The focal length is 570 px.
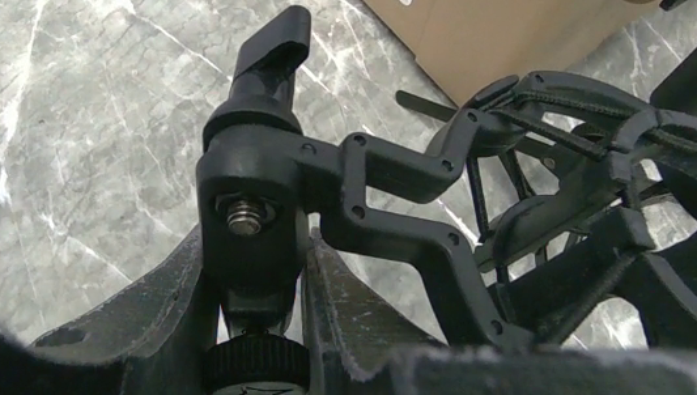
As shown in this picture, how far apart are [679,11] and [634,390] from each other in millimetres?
458

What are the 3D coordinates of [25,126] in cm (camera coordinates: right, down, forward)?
(-18.2, -4.0, 29.9)

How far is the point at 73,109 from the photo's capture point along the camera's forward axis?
308 millimetres

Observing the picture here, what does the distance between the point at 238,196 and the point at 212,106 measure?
0.24 metres

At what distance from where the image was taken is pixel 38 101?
30.7cm

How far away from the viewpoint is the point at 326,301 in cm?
9.5

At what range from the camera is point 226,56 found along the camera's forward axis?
0.34 metres

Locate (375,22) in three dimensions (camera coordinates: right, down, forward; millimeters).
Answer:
(17, -114, 368)

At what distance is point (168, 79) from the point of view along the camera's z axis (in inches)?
12.85

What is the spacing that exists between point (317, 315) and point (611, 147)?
3.39 inches

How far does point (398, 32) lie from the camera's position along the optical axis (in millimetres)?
345

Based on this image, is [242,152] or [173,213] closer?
[242,152]

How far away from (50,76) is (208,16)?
0.342 ft

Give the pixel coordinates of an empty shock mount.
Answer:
(640, 207)

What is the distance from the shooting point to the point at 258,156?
9.1 centimetres

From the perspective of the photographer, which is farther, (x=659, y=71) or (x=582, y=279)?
(x=659, y=71)

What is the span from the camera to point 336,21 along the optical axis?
36.5 centimetres

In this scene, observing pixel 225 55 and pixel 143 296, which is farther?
pixel 225 55
